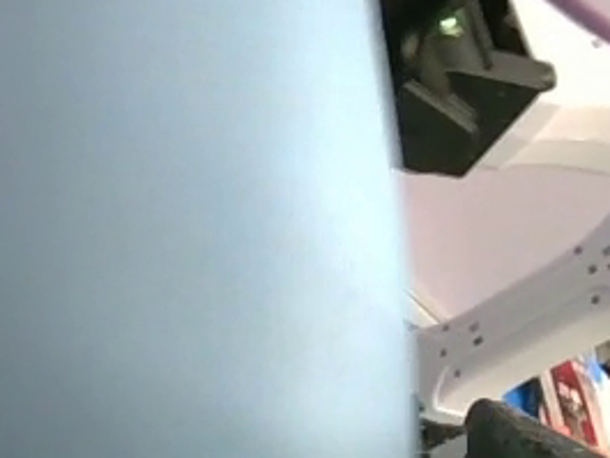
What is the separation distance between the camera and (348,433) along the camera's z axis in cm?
10.9

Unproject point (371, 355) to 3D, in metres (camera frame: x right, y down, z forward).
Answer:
(0.008, 0.016, 0.114)

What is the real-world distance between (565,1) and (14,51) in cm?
31.1

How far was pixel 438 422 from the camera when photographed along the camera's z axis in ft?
2.12

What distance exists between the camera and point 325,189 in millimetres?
117

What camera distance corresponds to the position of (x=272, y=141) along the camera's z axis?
4.57 inches

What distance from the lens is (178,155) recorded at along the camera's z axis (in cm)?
11.2

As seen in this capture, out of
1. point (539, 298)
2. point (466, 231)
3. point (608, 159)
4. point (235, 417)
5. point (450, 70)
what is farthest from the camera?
point (466, 231)

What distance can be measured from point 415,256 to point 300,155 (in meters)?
0.90

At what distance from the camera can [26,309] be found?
0.11 m

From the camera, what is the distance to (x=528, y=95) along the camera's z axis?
0.34 meters

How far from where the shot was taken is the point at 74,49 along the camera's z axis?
11.7cm

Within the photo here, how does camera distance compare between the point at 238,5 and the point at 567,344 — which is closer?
the point at 238,5

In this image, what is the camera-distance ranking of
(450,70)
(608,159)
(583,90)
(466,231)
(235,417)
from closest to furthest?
(235,417) < (450,70) < (583,90) < (608,159) < (466,231)

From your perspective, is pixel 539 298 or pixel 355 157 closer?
pixel 355 157

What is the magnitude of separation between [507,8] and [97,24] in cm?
27.1

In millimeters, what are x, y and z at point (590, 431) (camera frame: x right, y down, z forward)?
(340, 244, 1093)

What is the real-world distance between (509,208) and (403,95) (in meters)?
0.66

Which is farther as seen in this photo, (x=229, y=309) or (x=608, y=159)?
(x=608, y=159)

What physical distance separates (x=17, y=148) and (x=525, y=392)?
98.6 centimetres

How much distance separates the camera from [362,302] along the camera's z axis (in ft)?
0.38

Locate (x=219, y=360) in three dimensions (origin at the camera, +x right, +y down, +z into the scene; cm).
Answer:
(-1.0, 1.6, 10.5)
